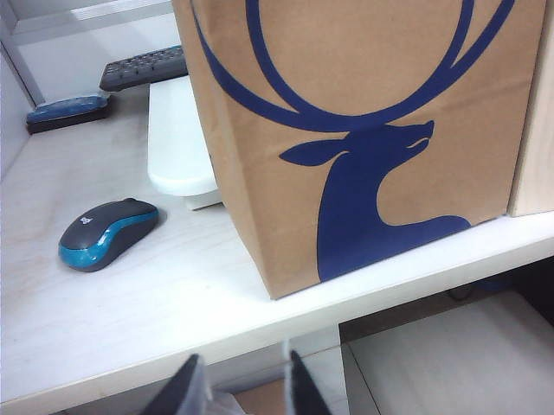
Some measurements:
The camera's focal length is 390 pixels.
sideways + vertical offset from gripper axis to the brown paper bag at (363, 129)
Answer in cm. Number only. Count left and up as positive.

[-5.5, 0.6]

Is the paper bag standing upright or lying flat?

Standing upright

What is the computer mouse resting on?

The mouse is resting on the white tabletop.

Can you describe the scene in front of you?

A brown paper bag printed with a dark blue deer stands on a whitish surface, with a black and blue computer mouse to its left. Behind them are a white object with rounded corners, a dark object that looks like part of a keyboard or remote, and a blue and black item near the wall. The tips of your gripper show at the bottom, and there is a lower area beneath the edge of the surface.

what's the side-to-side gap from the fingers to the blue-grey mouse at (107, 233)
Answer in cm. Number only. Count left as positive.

14.8

